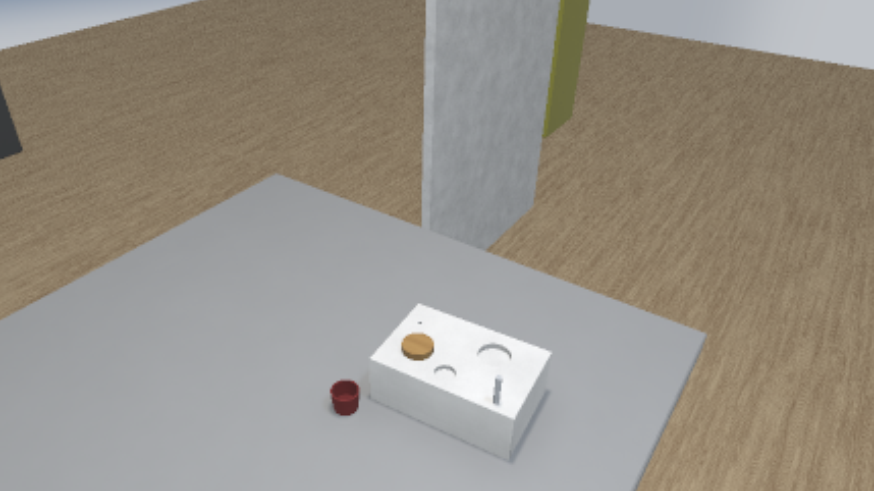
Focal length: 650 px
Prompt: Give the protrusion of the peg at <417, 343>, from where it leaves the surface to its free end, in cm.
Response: approximately 0.8 centimetres

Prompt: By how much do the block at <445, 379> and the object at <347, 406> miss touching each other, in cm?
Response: approximately 1.3 centimetres

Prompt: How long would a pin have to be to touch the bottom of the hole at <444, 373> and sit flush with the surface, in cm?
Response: approximately 0.5 centimetres

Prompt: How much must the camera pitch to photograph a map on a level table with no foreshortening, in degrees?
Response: approximately 56°

